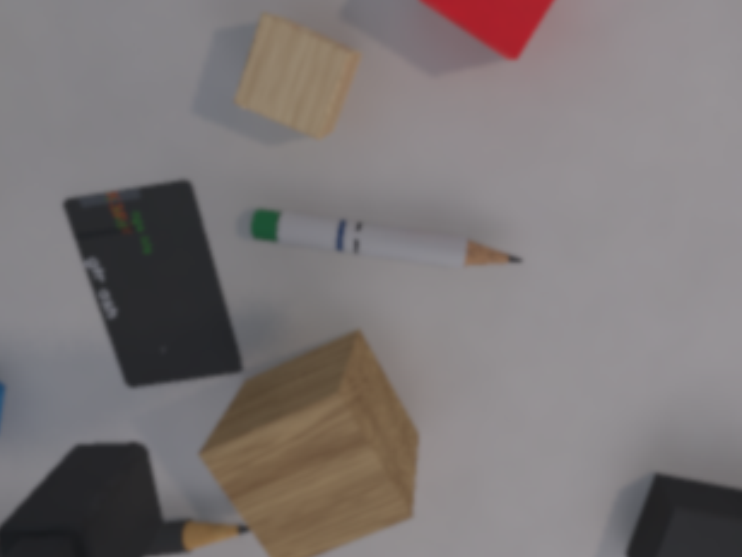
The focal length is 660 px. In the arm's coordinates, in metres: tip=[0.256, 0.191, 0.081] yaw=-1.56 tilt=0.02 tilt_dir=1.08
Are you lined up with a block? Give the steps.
Block: pixel (297, 75)
Going straight down, the gripper lands at: (481, 206)
Offset right in the picture ≈ -0.062 m
Offset up in the picture ≈ 0.053 m
Picture right, in the arm's axes = (cos(yaw), sin(yaw)) = (cos(-1.56), sin(-1.56)) = (0.011, -1.000)
Picture up, in the arm's axes = (-sin(yaw), cos(yaw)) = (1.000, 0.011)
Move = offset right * picture right + offset up * picture up = -0.062 * (0.011, -1.000) + 0.053 * (1.000, 0.011) = (0.052, 0.063) m
Goal = tip + move = (0.256, 0.191) + (0.052, 0.063) = (0.308, 0.254) m
Length of the move = sqrt(0.052^2 + 0.063^2) = 0.082 m
Lined up (within 0.02 m)? 0.082 >= 0.02, so no
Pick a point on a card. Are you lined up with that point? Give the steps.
Card: pixel (155, 283)
Going straight down, the gripper lands at: (481, 206)
Offset right in the picture ≈ -0.137 m
Offset up in the picture ≈ -0.028 m
Picture right, in the arm's axes = (cos(yaw), sin(yaw)) = (cos(-1.56), sin(-1.56)) = (0.011, -1.000)
Picture up, in the arm's axes = (-sin(yaw), cos(yaw)) = (1.000, 0.011)
Move = offset right * picture right + offset up * picture up = -0.137 * (0.011, -1.000) + (-0.028) * (1.000, 0.011) = (-0.030, 0.137) m
Goal = tip + move = (0.256, 0.191) + (-0.030, 0.137) = (0.226, 0.328) m
Length of the move = sqrt((-0.030)^2 + 0.137^2) = 0.140 m
Lined up (within 0.02 m)? 0.140 >= 0.02, so no
